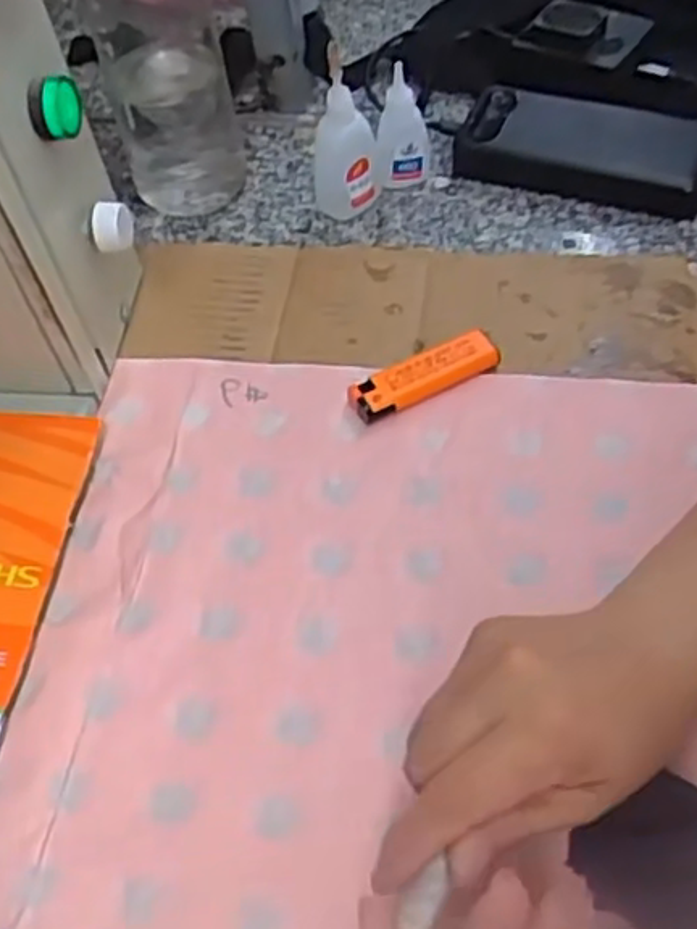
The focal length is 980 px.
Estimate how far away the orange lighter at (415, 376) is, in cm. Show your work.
Edge pixels: (352, 408), (494, 344)
Actual span: about 8.3 cm
Apparent span = sqrt((494 - 352)^2 + (408 - 344)^2) = 156 px
Depth = focal length * actual span / apparent span = 980 * 8.3 / 156 = 52.1 cm
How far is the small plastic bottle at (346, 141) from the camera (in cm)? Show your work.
Edge pixels: (334, 41), (349, 219)
Actual span: about 11.2 cm
Apparent span = sqrt((349 - 334)^2 + (219 - 41)^2) = 179 px
Depth = focal length * actual span / apparent span = 980 * 11.2 / 179 = 61.3 cm
